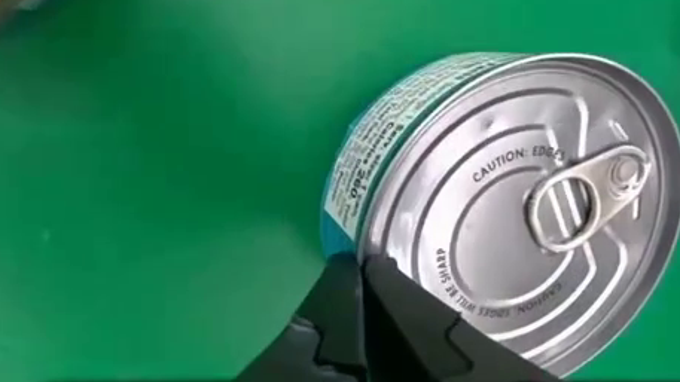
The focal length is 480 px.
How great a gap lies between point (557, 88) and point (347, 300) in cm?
7.7

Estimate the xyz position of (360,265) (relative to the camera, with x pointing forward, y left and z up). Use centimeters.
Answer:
(10.4, -0.4, -1.6)

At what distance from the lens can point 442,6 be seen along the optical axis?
0.13m

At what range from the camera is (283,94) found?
123 millimetres

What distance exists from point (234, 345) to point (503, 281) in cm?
7.7

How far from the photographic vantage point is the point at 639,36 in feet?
0.53

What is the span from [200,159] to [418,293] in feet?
0.21

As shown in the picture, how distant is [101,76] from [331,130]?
0.188 feet

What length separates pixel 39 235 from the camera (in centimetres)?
11.2

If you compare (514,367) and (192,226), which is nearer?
(514,367)

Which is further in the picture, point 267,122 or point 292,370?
point 267,122

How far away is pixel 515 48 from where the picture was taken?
5.73 inches

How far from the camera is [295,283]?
140mm

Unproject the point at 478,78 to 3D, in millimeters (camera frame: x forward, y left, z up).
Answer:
(112, -31, 25)

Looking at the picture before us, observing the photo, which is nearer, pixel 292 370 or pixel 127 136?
pixel 292 370

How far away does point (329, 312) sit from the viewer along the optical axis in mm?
77

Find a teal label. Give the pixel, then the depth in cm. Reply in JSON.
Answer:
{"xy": [395, 133], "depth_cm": 11.5}

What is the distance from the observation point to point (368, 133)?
12.4 centimetres
